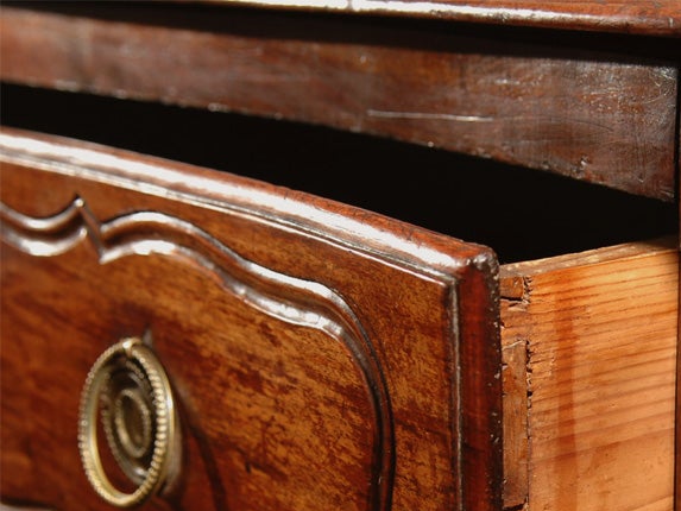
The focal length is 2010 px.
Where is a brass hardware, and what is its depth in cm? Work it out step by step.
Location: (130, 423)
Opposite edges: (125, 339), (133, 506)
Span in pixels = √((133 - 125)² + (506 - 339)²) = 167 px
True span ≈ 6.1 cm
Depth = focal length · true span / span in pixels = 2010 · 6.1 / 167 = 73.4 cm
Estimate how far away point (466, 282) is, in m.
0.572
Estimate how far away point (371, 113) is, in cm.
71.7
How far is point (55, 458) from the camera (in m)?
0.817
